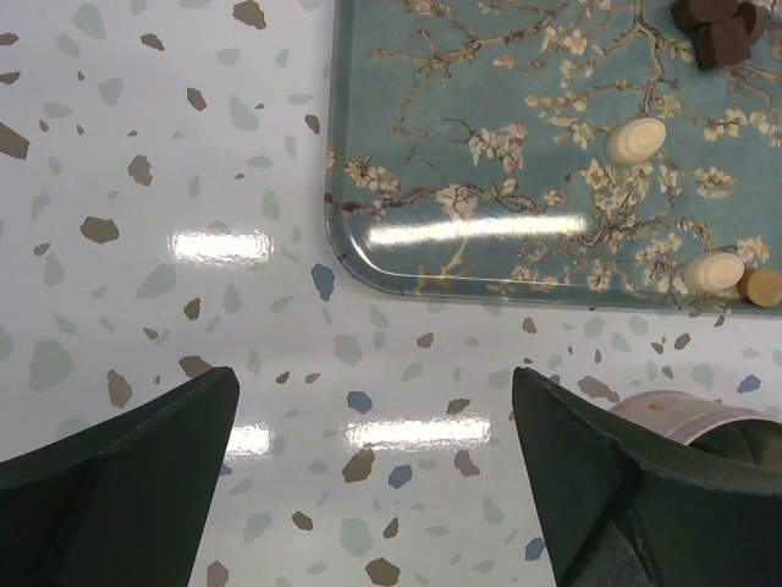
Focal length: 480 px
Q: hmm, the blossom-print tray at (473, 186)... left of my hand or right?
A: right
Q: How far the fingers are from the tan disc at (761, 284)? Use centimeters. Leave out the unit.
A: 28.9
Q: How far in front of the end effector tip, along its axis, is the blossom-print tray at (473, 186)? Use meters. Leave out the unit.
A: 0.159
